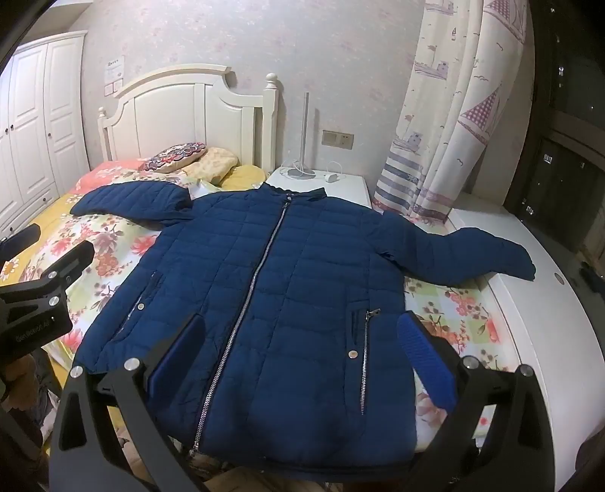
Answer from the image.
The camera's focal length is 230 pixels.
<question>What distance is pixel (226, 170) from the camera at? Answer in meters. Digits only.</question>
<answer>1.173</answer>
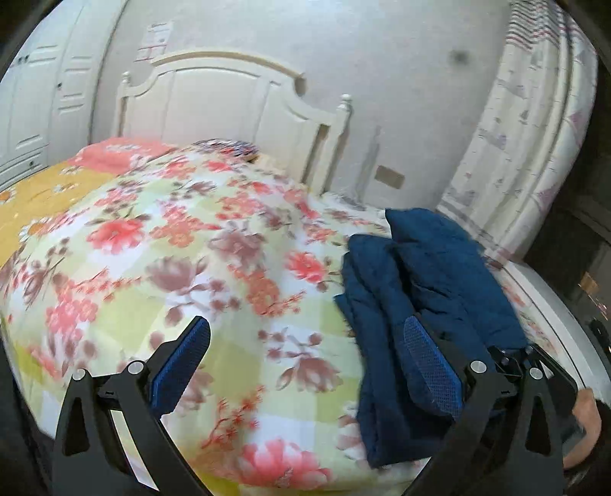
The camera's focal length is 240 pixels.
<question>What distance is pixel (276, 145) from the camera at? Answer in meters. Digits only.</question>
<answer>1.199</answer>
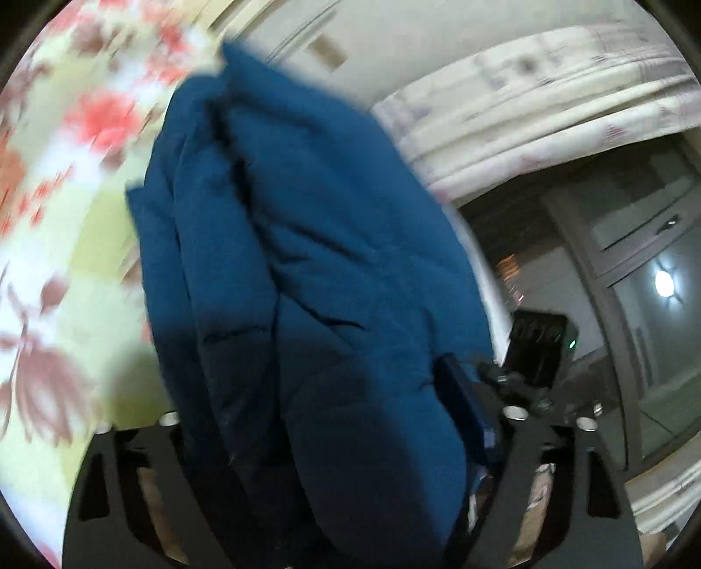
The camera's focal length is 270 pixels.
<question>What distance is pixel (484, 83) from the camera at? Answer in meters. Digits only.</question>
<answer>0.751</answer>
